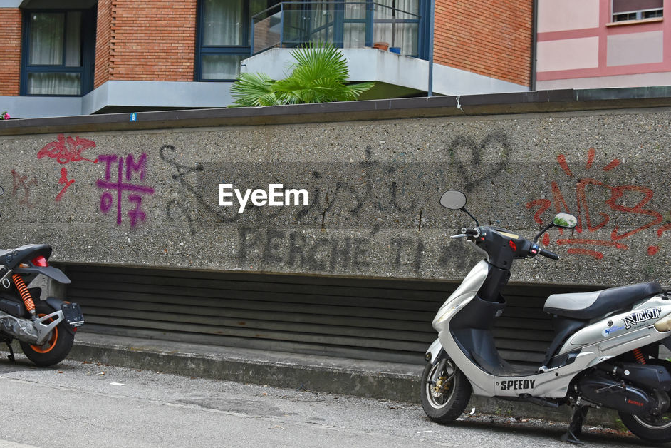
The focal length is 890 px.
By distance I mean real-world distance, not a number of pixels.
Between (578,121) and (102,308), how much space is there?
5.49m

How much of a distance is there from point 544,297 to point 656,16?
1178 centimetres

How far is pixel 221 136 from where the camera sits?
28.7 feet

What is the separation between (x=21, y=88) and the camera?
23825 mm

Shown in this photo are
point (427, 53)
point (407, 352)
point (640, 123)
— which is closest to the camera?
point (640, 123)

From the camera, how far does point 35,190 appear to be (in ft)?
32.3

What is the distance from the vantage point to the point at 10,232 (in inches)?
393

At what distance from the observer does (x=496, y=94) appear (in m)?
7.21

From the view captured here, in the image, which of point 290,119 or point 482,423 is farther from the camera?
point 290,119

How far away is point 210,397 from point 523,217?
3.00 meters

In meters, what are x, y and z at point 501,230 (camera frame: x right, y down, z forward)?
(1.24, 0.05, 6.60)

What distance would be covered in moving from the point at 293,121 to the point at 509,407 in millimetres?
3292

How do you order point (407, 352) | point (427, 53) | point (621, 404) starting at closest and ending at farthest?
point (621, 404), point (407, 352), point (427, 53)

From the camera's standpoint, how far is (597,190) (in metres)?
6.90

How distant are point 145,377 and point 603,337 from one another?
4450mm

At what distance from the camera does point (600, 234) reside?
6.86 metres

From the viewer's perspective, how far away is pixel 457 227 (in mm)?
7539

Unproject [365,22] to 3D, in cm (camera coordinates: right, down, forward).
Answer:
(58, -384, 1678)

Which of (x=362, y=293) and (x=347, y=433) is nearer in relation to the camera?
(x=347, y=433)

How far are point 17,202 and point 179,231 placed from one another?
2297 millimetres

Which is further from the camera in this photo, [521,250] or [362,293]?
[362,293]

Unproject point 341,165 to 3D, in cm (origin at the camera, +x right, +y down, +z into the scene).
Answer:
(6, -54, 810)

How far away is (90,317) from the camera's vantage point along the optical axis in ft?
31.9
